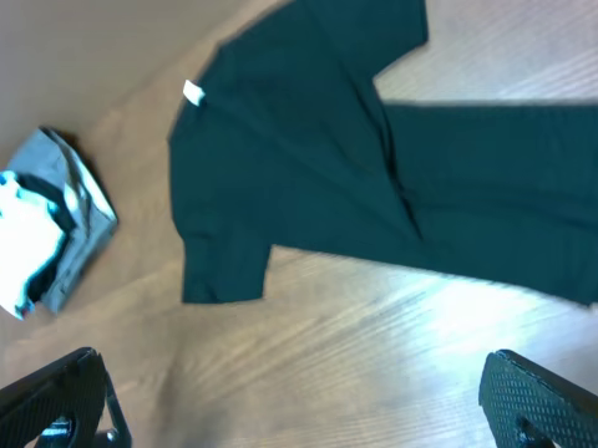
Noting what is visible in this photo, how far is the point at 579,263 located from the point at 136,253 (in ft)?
2.142

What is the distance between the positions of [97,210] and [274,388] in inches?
18.74

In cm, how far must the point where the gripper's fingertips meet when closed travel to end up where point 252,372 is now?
49.8

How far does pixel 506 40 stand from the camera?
450mm

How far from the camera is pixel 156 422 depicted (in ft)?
2.089

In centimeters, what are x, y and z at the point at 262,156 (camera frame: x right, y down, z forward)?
(-5.5, -10.2, 60.4)

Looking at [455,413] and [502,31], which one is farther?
[502,31]

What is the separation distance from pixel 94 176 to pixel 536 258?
79.7cm

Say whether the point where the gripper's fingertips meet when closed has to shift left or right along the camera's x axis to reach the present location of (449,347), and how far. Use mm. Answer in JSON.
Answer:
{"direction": "right", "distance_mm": 162}

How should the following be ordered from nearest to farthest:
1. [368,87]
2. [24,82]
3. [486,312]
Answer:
[486,312], [368,87], [24,82]

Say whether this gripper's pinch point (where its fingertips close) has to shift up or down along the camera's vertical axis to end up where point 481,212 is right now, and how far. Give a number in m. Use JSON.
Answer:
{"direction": "up", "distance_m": 0.047}

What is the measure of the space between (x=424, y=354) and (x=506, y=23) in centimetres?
38.1

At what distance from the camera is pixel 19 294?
0.717m

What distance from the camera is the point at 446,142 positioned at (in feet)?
1.532

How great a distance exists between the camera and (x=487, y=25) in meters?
0.462

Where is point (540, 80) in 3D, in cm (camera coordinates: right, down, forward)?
(25.5, -15.2, 42.6)

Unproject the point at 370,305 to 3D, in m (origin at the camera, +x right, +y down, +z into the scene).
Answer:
(0.086, 0.098, 0.486)

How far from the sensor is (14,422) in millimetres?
65

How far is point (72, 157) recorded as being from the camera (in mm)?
782

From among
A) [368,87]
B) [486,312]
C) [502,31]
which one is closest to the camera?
[486,312]

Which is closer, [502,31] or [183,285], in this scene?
[502,31]

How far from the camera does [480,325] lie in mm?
422

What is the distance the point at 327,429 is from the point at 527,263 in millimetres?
300

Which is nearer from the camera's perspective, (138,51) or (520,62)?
(520,62)

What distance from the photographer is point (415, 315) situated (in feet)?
1.501

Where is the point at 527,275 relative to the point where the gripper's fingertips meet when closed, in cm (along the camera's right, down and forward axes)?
(23.0, 1.7, 31.0)

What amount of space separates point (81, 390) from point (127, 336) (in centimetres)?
68.6
